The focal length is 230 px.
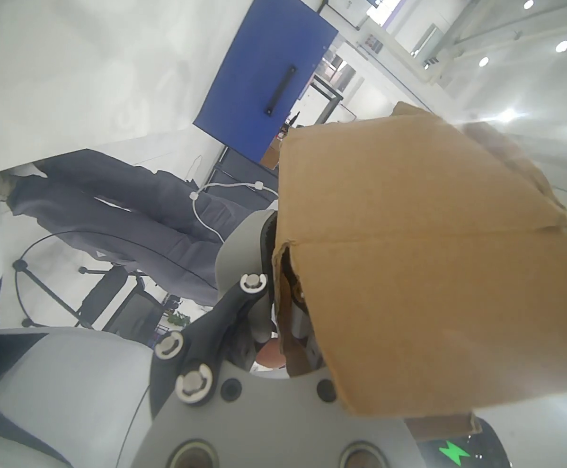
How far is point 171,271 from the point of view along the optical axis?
807 mm

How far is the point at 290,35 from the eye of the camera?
54.2cm

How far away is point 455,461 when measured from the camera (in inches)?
15.31

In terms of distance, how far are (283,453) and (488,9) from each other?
7.336 m

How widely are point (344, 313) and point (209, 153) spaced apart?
4127mm

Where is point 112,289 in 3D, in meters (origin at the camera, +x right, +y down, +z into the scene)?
(-1.122, 0.363, 1.439)

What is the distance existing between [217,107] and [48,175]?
2.568 ft

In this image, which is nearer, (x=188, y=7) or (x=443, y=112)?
(x=188, y=7)

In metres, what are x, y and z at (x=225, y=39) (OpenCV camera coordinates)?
(-0.120, -0.403, 0.449)

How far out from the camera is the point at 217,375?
0.062 m

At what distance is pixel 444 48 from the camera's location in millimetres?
4909

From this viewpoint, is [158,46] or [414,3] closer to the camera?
[158,46]

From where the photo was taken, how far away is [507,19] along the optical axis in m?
3.637

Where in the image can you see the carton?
[412,266]

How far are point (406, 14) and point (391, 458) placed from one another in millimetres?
7688

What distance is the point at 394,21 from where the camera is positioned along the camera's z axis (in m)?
5.019

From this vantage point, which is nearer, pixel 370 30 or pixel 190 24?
pixel 190 24

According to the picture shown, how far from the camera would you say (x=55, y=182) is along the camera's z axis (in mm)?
789
